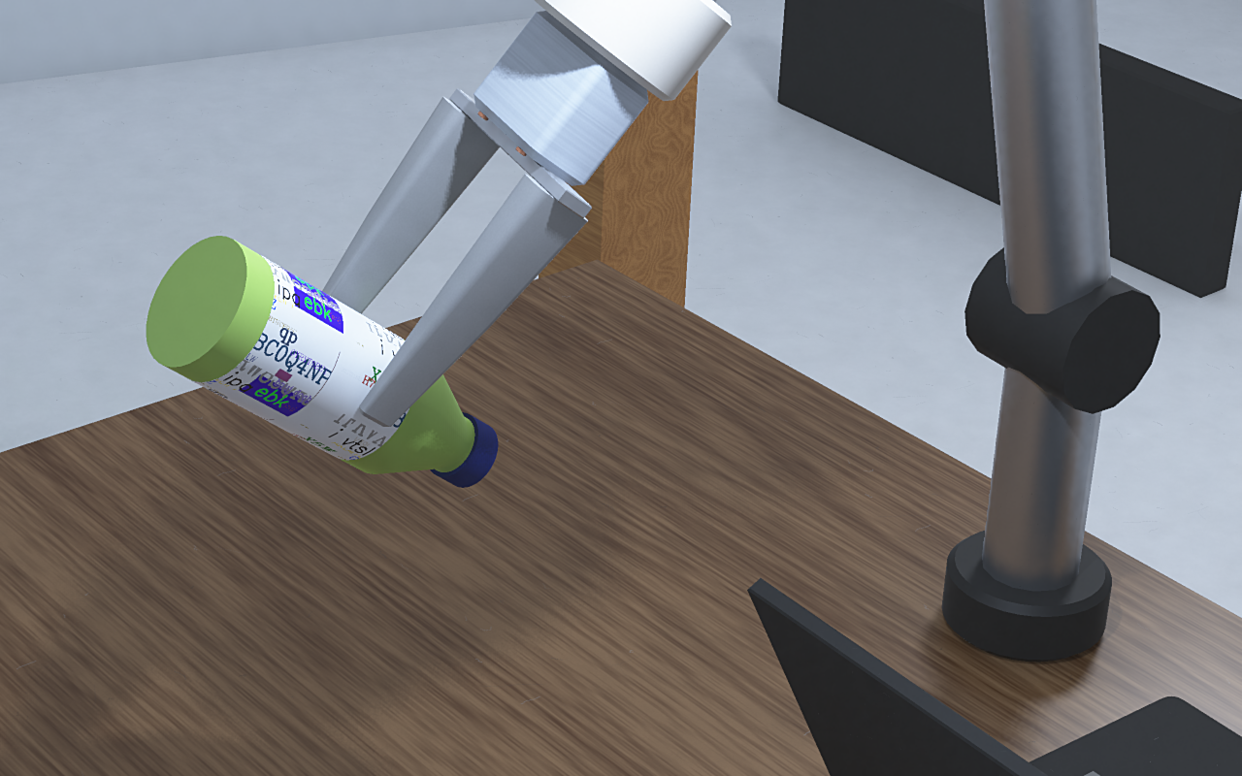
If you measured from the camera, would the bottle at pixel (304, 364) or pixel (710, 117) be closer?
the bottle at pixel (304, 364)
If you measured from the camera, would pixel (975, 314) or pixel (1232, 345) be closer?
pixel (975, 314)
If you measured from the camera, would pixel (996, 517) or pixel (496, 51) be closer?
pixel (996, 517)
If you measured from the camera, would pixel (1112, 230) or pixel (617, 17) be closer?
pixel (617, 17)
